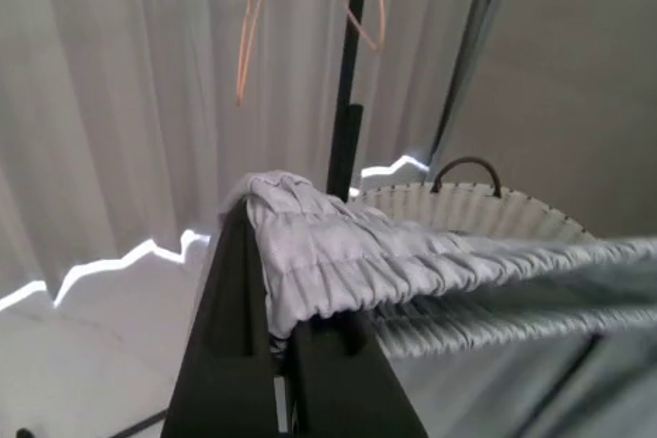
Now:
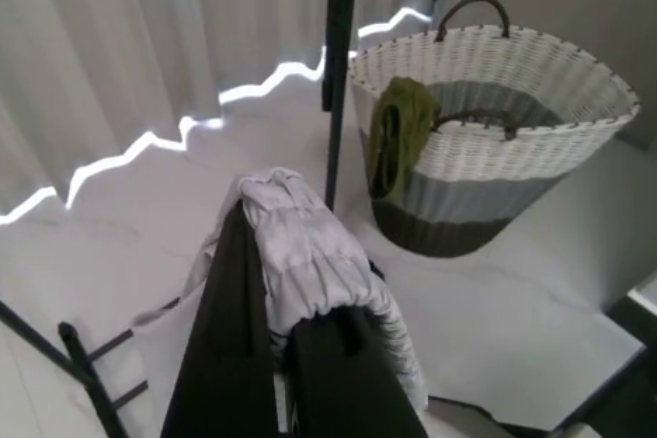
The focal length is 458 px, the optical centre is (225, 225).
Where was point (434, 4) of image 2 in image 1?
[432, 156]
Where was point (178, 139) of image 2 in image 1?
[178, 251]
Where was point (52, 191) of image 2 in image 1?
[43, 286]
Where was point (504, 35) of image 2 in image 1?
[496, 195]
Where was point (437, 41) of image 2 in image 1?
[433, 192]
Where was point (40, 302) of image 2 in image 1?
[4, 400]
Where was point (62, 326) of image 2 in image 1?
[21, 433]
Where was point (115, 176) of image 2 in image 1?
[110, 279]
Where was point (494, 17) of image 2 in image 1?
[486, 178]
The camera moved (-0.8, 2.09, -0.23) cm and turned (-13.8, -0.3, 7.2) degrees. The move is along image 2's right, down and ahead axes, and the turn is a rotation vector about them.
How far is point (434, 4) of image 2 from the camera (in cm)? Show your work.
Match in image 1: (432, 156)
Lens distortion: small
With the camera's turn undone = (432, 156) rotated by (13.8, 0.3, -7.2) degrees = (433, 8)
Disparity in y = 8 - 4 = 4 px, too small to triangulate
Depth by eye ≈ 172.9 cm
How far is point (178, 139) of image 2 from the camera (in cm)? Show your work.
Match in image 1: (178, 251)
Lens distortion: small
With the camera's turn undone = (178, 251) rotated by (13.8, 0.3, -7.2) degrees = (176, 146)
Disparity in y = 146 - 139 = 7 px, too small to triangulate
Depth by eye ≈ 158.6 cm
